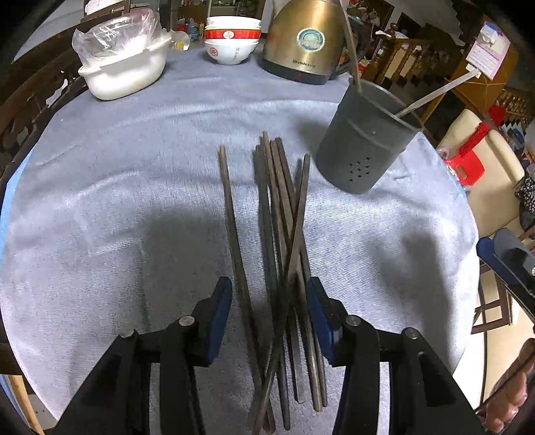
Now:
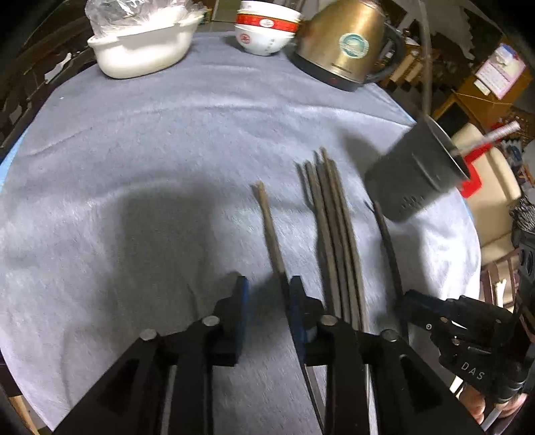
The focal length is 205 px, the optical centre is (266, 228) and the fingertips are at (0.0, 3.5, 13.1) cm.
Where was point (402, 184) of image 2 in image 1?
[345, 152]
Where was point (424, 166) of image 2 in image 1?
[357, 125]
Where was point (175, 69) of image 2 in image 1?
[153, 87]
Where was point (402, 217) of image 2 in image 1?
[359, 188]
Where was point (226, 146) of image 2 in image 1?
[183, 143]
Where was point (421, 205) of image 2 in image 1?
[373, 170]
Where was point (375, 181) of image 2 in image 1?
[323, 155]
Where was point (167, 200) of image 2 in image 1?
[131, 186]
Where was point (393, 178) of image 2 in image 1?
[339, 149]
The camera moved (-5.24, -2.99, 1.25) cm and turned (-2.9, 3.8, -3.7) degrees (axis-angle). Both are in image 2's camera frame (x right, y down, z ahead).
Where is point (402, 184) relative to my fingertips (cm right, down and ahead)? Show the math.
In image 1: (345, 152)
Lens distortion: too large to triangulate
Estimated depth ≈ 15.4 cm
Right of the camera ≈ 12.4 cm
Down from the camera ≈ -4.0 cm
From the fingertips = (right, down, depth) − fingertips = (12.4, -4.0, 15.4) − (0.0, 3.5, 13.1) = (12.4, -7.5, 2.3) cm
Is that point where the fingertips would close? no
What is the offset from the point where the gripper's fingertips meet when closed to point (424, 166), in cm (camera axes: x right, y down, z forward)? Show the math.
In image 1: (357, 125)
Lens distortion: too large to triangulate
Estimated depth ≈ 12.9 cm
Right of the camera ≈ 13.3 cm
Down from the camera ≈ -5.3 cm
From the fingertips = (right, down, depth) − fingertips = (13.3, -5.3, 12.9) − (0.0, 3.5, 13.1) = (13.3, -8.8, -0.2) cm
Is that point where the fingertips would close? no
